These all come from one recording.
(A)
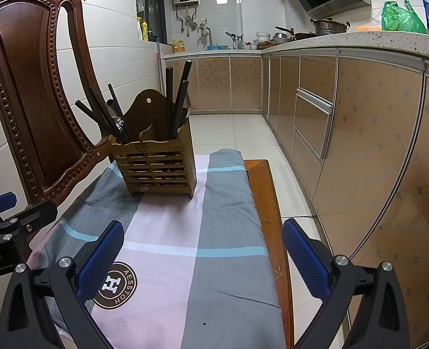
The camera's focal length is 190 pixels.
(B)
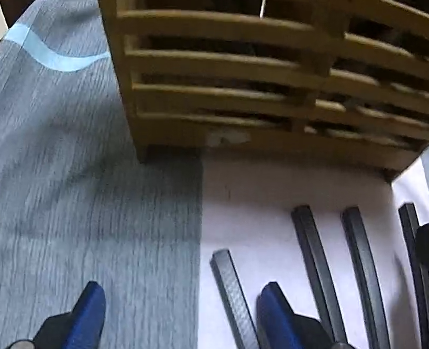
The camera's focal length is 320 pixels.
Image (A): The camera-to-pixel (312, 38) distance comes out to 23.2 inches.
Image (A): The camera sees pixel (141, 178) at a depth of 13.7 inches.
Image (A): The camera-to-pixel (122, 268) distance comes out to 9.1 inches.
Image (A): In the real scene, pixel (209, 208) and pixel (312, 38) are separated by 32.4 inches, point to point.
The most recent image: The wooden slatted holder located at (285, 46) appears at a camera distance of 3.7 inches.
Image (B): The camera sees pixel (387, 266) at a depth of 5.1 inches.
